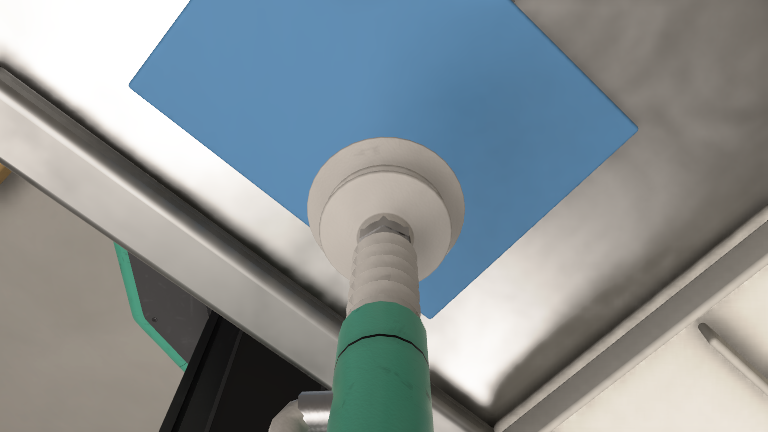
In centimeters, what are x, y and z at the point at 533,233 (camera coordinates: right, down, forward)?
(6.4, 0.7, 28.4)

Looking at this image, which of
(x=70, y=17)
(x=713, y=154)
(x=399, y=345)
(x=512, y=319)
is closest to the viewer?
(x=399, y=345)

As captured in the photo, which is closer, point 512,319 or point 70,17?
point 70,17

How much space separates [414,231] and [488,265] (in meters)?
0.12

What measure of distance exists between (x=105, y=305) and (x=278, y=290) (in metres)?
1.15

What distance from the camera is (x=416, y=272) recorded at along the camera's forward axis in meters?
0.16

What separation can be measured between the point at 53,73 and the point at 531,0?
0.599 feet

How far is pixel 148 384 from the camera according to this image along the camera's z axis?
54.47 inches

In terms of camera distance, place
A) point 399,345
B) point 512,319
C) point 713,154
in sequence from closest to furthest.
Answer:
point 399,345, point 713,154, point 512,319

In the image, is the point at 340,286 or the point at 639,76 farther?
the point at 340,286

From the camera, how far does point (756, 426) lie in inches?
12.40

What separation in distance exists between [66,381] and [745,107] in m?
1.43

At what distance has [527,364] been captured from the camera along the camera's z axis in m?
0.31

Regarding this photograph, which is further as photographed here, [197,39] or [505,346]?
[505,346]

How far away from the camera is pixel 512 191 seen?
0.894ft

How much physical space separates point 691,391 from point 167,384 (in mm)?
1257

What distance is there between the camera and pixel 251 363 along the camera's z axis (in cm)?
86.3

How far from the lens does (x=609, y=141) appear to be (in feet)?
0.86

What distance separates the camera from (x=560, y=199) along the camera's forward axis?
27.4cm

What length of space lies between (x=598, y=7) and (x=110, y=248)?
46.20 inches

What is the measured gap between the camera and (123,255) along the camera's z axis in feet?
3.19

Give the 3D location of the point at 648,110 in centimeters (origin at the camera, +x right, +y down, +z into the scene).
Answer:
(10.3, -4.1, 26.1)

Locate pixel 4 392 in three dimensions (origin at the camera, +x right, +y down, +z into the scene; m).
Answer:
(-0.792, 0.369, 1.394)
